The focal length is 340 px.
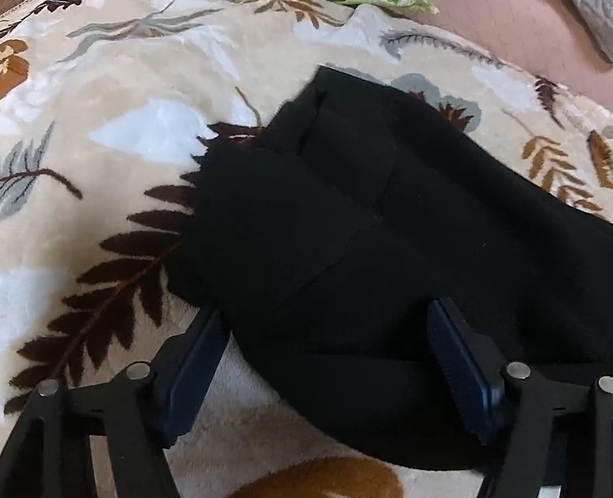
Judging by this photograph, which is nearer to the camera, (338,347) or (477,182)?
(338,347)

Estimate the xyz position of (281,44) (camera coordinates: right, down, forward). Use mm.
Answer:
(-23, -169, 247)

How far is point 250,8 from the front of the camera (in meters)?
0.269

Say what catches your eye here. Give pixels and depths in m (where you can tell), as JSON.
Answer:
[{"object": "leaf-patterned blanket", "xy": [42, 126], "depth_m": 0.139}, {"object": "black pants", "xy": [400, 237]}]

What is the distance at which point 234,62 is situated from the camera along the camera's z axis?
0.207 m

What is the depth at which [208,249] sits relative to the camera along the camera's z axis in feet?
0.441

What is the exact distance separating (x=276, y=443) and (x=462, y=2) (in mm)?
559

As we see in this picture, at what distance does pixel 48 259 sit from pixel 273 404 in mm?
106

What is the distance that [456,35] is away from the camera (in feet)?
1.274

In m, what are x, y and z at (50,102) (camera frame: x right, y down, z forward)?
(-0.156, -0.081, 0.147)

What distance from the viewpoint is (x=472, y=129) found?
246 mm

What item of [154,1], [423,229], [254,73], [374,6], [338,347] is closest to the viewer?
[338,347]

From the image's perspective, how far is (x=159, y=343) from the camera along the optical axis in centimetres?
11.9

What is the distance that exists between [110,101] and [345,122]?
4.96 inches

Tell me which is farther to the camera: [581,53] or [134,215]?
[581,53]

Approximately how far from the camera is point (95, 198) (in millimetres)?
125

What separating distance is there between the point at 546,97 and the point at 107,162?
1.589ft

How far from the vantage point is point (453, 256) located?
0.150 metres
